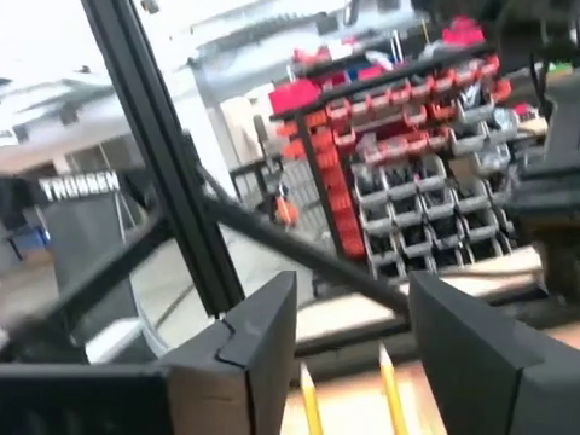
Tell me the distance from the camera to the surface at (280, 64). -> 4.12 m.
How far are the surface at (498, 178) and the surface at (174, 25) from each other? -> 3.67 m.
Which is farther out, the surface at (174, 25) or the surface at (498, 178)? -> The surface at (174, 25).
What's the depth to the surface at (506, 138)? -> 1.79 m.
Camera distance of the surface at (96, 90)? -> 4.00 m.
